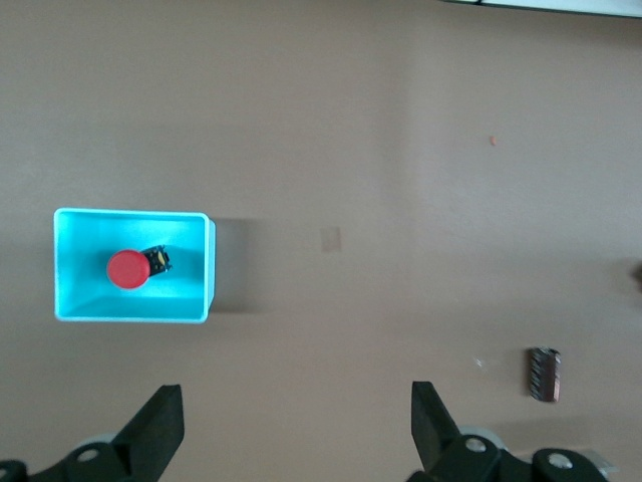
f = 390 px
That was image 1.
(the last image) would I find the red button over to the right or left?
Left.
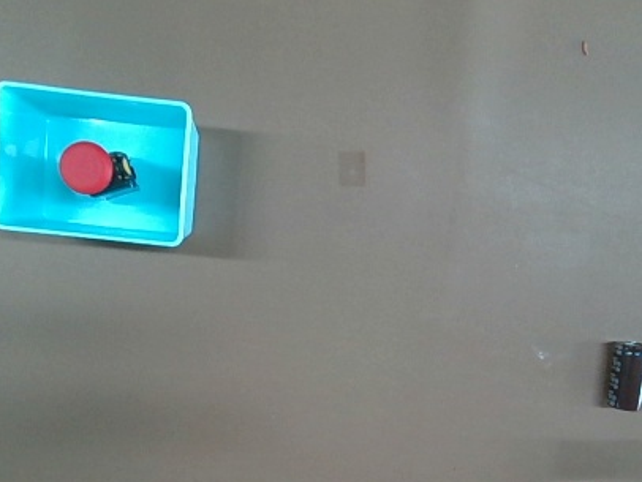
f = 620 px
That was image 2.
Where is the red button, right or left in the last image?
Left.
